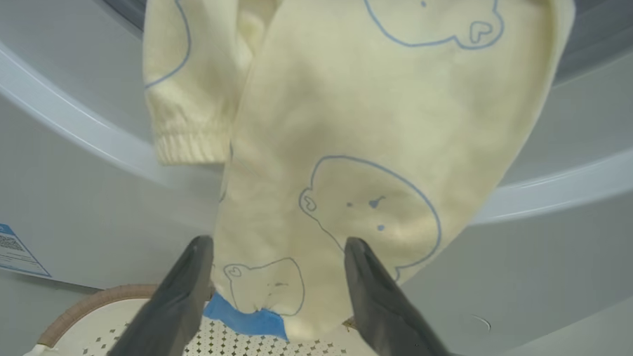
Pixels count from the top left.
Quick one: depth of the clothes at 363,128, in centimetres? No need to be exact. Leave out the unit. -> 15
Depth estimate for pixel 321,13, please. (in centimetres) No need to be exact. Leave out the unit. -> 15
In terms of depth, which comes first from the camera: pixel 122,135 or pixel 254,340? -> pixel 122,135
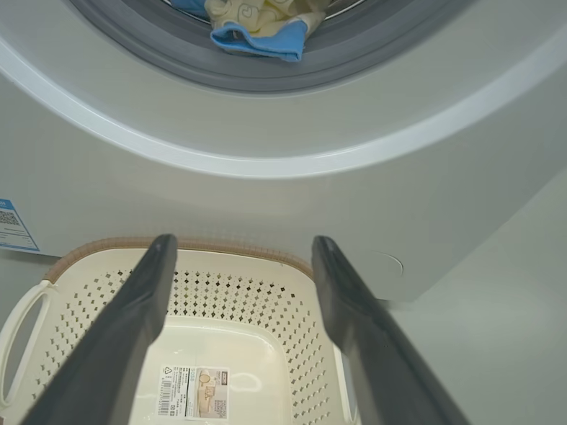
Quick one: depth of pixel 245,269, in centimetres? No need to be exact. Leave out the unit. -> 39
Depth estimate for pixel 91,162, please. (in centimetres) No need to be exact. Leave out the unit. -> 30
In terms of depth, which comes first from the camera: pixel 5,250 or the grey rubber gasket at 172,52? -> grey rubber gasket at 172,52
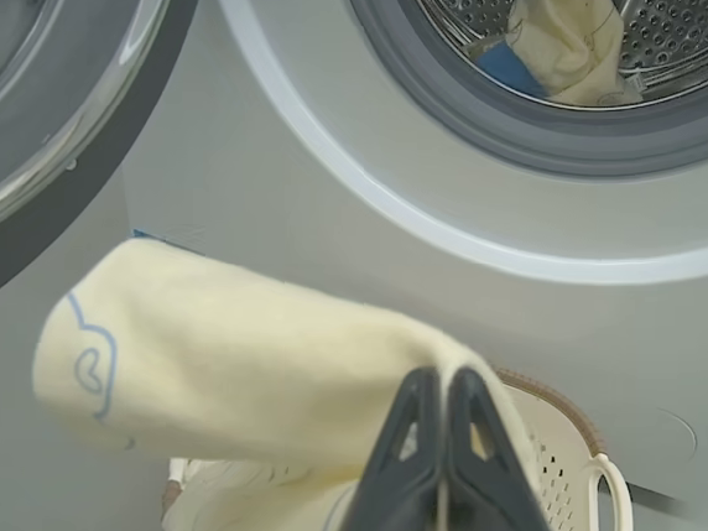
Quick one: depth of the pale yellow garment at 208,350, in centimetres? No need to be exact. Leave out the unit. -> 13
Depth estimate for pixel 425,228, please. (in centimetres) No need to be exact. Leave out the unit. -> 45
In terms of depth, which comes first from the camera: pixel 276,98 or pixel 192,303? -> pixel 192,303
